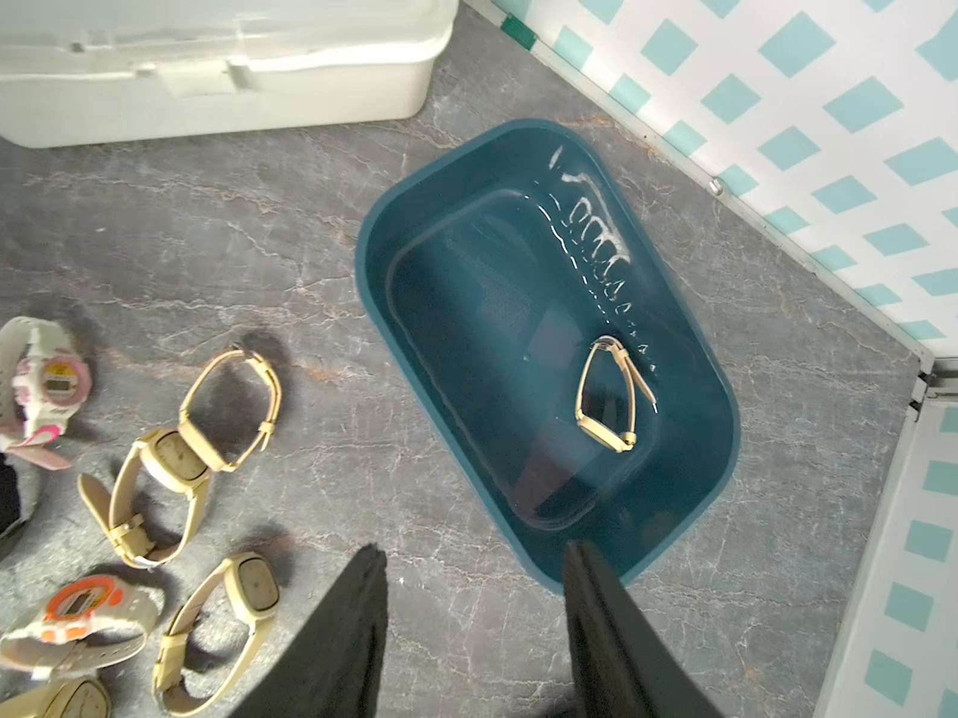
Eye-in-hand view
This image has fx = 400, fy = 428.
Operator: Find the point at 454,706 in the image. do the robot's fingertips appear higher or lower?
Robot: higher
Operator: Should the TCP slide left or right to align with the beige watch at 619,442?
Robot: right
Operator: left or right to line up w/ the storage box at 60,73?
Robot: left
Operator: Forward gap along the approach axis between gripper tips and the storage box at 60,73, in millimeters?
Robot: 149 mm
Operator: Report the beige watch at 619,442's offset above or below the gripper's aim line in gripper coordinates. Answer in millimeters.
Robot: 80 mm down
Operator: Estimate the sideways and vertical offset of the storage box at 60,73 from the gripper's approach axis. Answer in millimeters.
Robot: 188 mm left, 111 mm up
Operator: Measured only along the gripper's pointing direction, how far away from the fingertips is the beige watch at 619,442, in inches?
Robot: 5.8 in
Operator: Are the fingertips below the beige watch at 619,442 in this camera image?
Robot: yes
